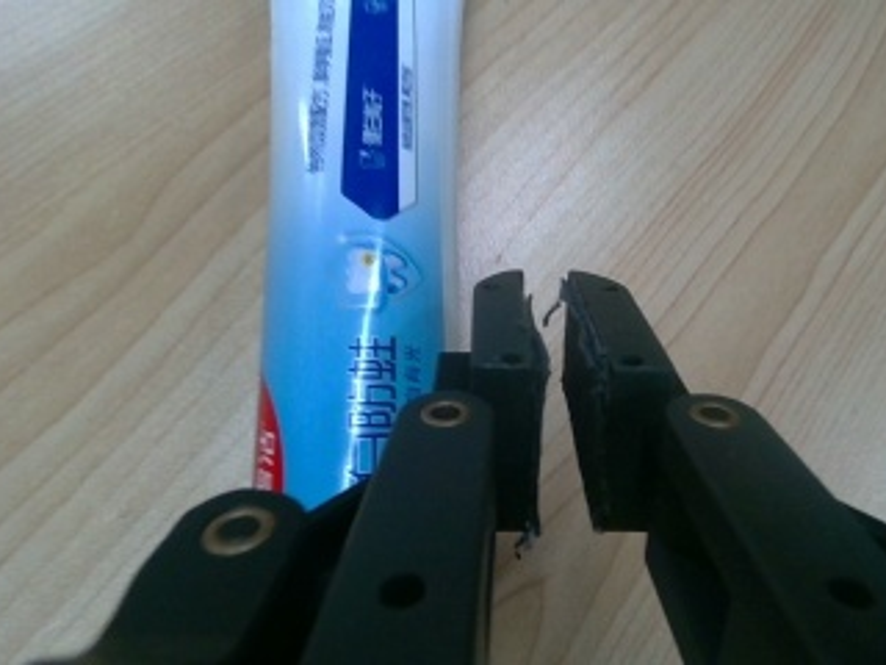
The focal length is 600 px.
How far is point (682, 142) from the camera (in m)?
0.165
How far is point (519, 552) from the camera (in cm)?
12.7
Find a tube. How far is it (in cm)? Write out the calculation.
Pixel: (361, 51)
Edges: (268, 249), (448, 255)
Span in pixels = √((448 - 268)² + (255 - 249)²) = 180 px
Real span ≈ 3.6 cm
Depth = focal length × real span / span in pixels = 600 × 3.6 / 180 = 12.0 cm
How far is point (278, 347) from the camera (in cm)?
11.4
